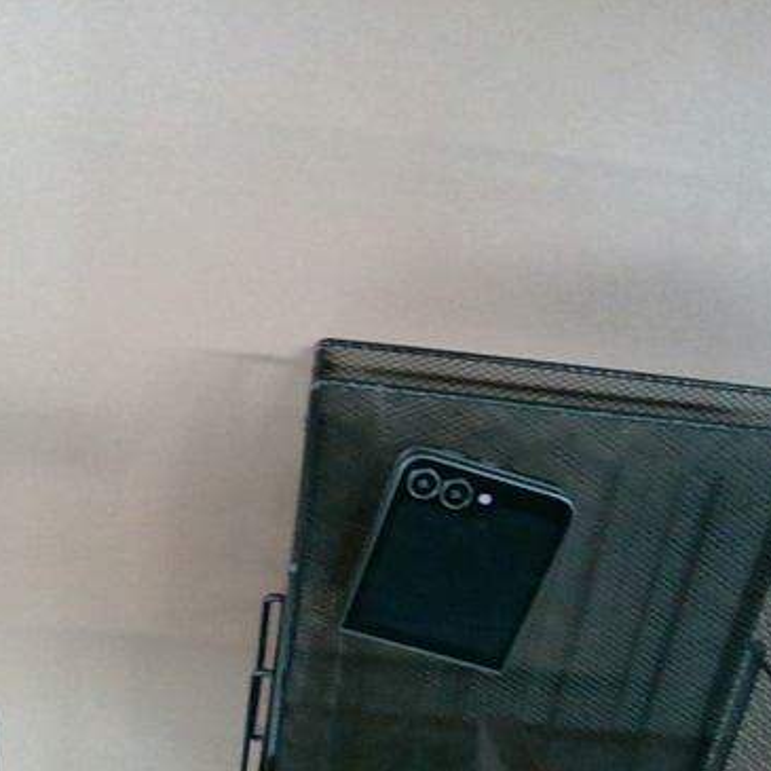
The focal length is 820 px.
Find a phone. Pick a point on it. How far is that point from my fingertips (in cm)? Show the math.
Where the fingertips would meet: pixel (244, 736), depth ~ 16.4 cm
Phone: pixel (465, 541), depth ~ 31.9 cm
Ahead = object depth - fingertip depth = 31.9 - 16.4 = 15.5 cm
Right of the fingertips ~ 7.6 cm
Down from the fingertips ~ -2.0 cm
Total distance = sqrt(ahead**2 + right**2 + down**2) = sqrt(15.5**2 + 7.6**2 + (-2.0)**2) = 17.4 cm
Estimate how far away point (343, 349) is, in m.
0.374
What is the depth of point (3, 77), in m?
0.339
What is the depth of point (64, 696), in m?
0.443
